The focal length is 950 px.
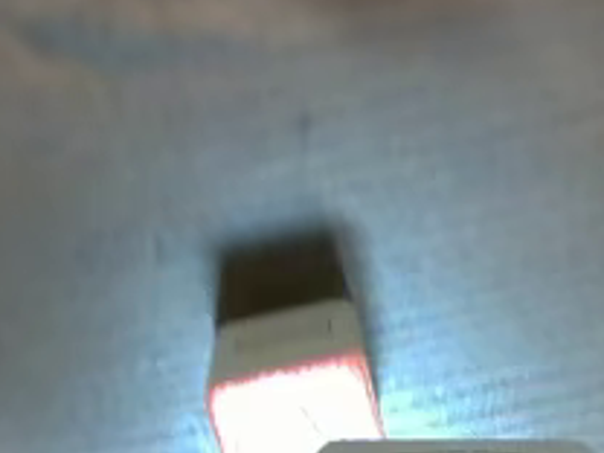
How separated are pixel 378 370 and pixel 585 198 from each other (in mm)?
58

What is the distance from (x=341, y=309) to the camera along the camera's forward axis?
197 mm

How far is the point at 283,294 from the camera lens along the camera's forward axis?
0.20 m

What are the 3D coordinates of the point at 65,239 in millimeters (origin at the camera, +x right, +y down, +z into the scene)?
(-46, 3, 195)

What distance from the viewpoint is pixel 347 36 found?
185mm

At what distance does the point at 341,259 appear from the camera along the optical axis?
0.646ft

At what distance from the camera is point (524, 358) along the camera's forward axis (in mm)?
204

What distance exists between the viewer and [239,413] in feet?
0.57

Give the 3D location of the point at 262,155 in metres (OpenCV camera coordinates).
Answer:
(-0.007, -0.014, 0.191)

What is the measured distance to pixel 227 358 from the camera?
18.6 cm

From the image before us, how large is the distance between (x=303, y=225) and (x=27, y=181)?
0.05 meters

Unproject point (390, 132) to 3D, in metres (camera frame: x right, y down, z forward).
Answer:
(0.018, -0.019, 0.190)

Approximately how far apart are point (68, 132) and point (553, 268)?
4.02 inches

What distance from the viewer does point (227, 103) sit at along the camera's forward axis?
188mm

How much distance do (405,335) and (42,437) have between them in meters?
0.08

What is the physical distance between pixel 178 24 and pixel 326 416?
0.258 feet

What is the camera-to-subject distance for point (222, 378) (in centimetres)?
17.7

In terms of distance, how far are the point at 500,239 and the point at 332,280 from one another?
36mm
